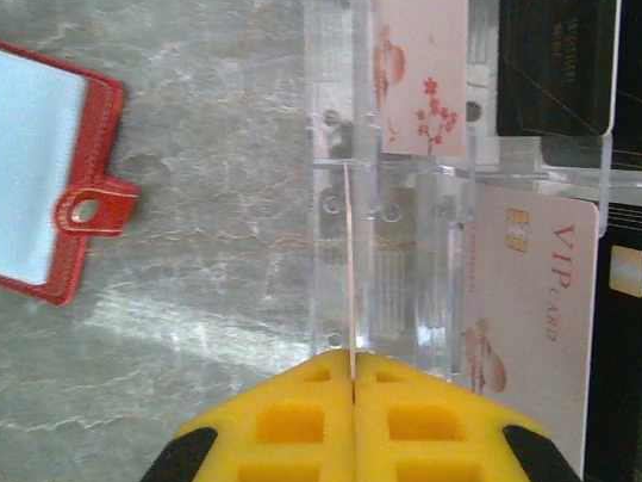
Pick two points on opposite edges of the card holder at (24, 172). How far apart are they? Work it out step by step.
True size ≈ 10.7 cm
Edge pixels: (54, 60), (54, 303)
Size in the image = 303 − 60 = 243 px
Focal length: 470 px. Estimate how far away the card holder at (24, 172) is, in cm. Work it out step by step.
Depth = focal length × true size ÷ size in the image = 470 × 10.7 ÷ 243 = 20.7 cm
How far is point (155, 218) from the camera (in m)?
0.207
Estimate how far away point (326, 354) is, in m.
0.087
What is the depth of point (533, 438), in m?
0.061
